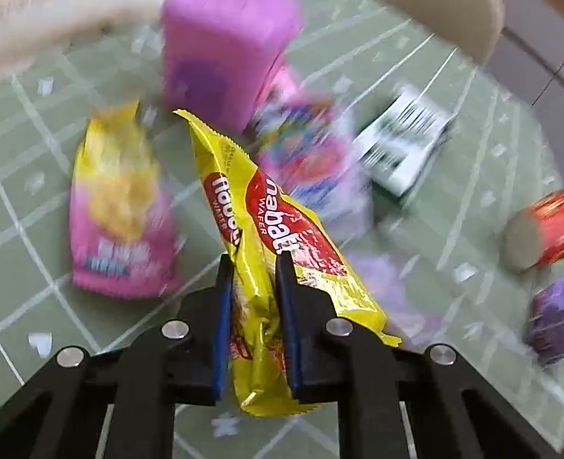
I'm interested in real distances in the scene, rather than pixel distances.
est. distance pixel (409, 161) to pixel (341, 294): 149 mm
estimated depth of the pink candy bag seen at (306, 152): 221 mm
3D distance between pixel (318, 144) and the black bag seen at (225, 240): no black bag in this image
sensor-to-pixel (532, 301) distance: 246 mm
